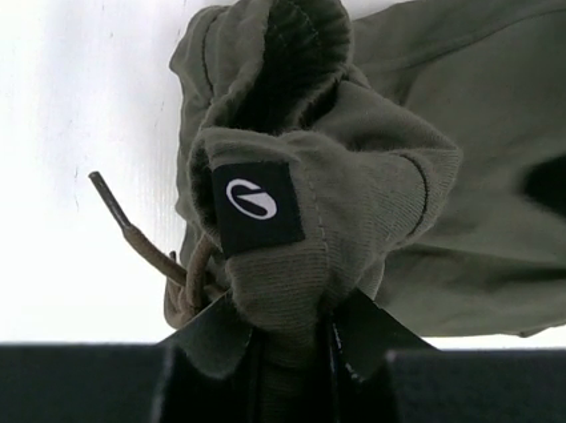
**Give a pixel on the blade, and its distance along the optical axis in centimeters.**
no blade visible

**Locate a black label with one point.**
<256, 209>

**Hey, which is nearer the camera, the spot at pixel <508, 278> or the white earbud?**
not in the image

